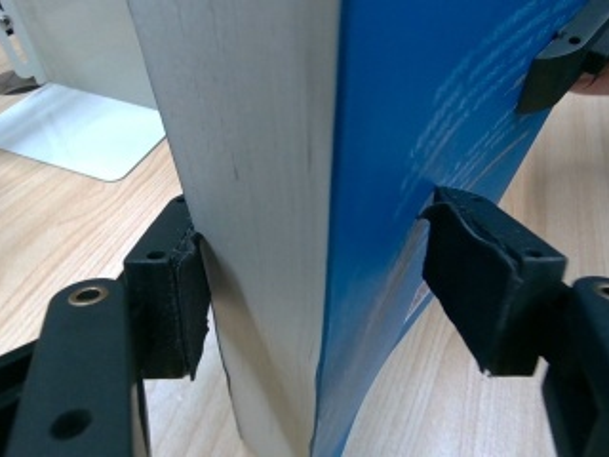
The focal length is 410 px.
I want the depth gap: how far behind point (471, 103) is point (67, 237)? Tell me briefly.
Relative to point (471, 103), point (67, 237) is further back by 14.1 cm.
What distance is point (560, 96) from the camera at? Tell me briefly.
Point (560, 96) sits 13.2 cm from the camera.
How far would I have to move to get from point (67, 237) to point (37, 92) in a straight line? Tell me briefly.
In the real scene, point (67, 237) and point (37, 92) are separated by 18.0 cm, point to point.
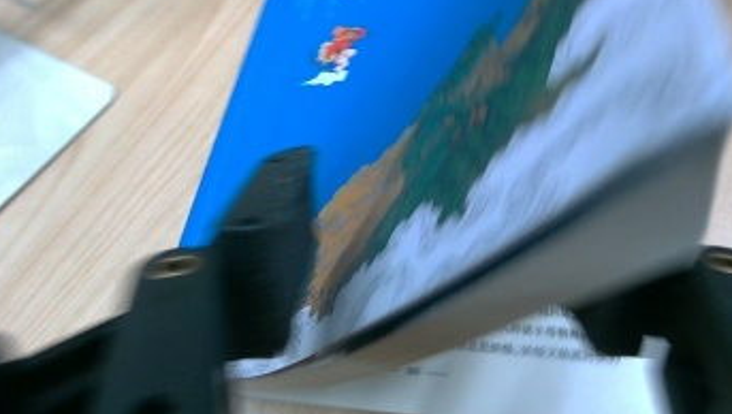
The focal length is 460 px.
I want the depth gap: how far behind point (90, 282) is point (37, 65)? Tell me briefly.
Relative to point (90, 282), point (37, 65) is further back by 7.2 cm.
What distance is point (265, 178) from the camera at? Tell me briefly.
Point (265, 178) sits 9.6 cm from the camera.
How far would I have to move to get from point (37, 65) to point (649, 287) in a straight line? Tell me briefly.
In the real scene, point (37, 65) and point (649, 287) are separated by 32.3 cm, point to point.
